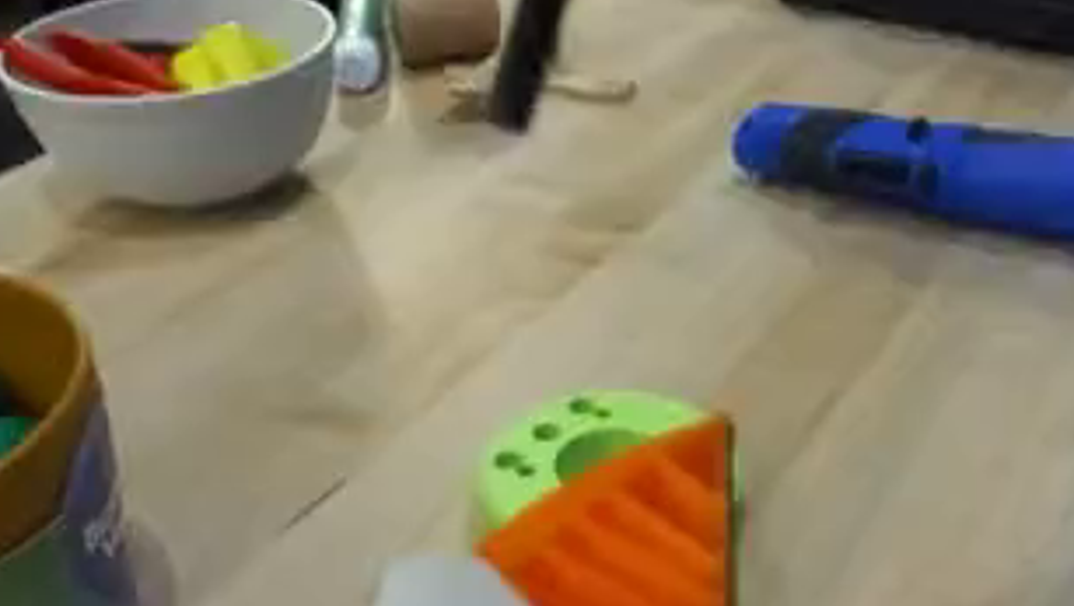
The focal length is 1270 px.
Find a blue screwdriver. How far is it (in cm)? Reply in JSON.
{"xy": [1016, 180], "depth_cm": 57.0}
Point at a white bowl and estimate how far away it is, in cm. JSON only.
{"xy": [169, 152], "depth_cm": 56.2}
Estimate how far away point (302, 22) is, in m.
0.65
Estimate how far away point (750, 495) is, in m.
0.44
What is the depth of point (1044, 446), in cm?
46.7
